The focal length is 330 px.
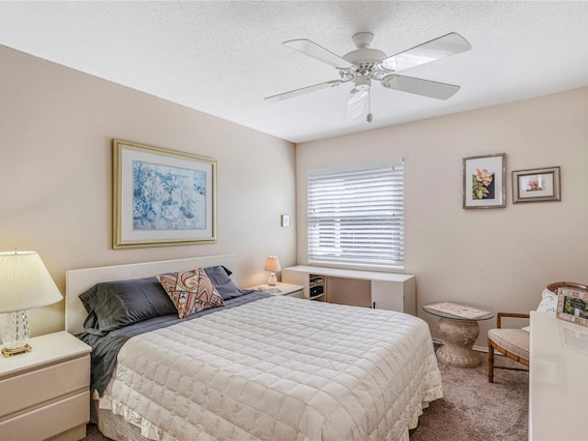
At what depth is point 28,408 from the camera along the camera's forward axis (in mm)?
1930

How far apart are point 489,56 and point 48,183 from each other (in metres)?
3.40

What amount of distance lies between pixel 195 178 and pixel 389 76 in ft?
7.45

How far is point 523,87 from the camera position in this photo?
2913mm

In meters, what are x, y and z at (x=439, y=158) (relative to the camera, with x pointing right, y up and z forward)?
(1.67, 0.71, 3.73)

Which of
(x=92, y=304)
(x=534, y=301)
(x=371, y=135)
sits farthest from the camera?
(x=371, y=135)

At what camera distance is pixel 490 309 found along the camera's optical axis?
3.38 metres

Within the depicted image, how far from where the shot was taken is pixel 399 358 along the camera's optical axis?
1.95 metres

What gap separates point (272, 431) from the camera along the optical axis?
1.39 m

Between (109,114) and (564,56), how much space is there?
11.9ft

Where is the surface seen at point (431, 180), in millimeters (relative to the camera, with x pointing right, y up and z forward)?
(1601, 465, 3788)

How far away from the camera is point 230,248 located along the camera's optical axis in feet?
12.9

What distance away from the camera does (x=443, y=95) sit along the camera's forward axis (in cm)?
220

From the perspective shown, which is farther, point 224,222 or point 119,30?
point 224,222

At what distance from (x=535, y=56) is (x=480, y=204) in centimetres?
151

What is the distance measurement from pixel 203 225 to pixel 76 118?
4.92 ft

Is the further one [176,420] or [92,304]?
[92,304]

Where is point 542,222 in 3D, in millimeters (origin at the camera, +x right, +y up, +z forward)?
(2414, -15, 3128)

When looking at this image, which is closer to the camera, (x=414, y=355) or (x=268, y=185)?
(x=414, y=355)

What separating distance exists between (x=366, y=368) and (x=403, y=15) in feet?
6.54

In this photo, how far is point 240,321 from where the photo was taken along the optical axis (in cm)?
251

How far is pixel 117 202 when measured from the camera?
9.45 ft

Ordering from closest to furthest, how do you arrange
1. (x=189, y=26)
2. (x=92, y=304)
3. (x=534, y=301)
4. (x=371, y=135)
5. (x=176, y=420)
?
(x=176, y=420) → (x=189, y=26) → (x=92, y=304) → (x=534, y=301) → (x=371, y=135)
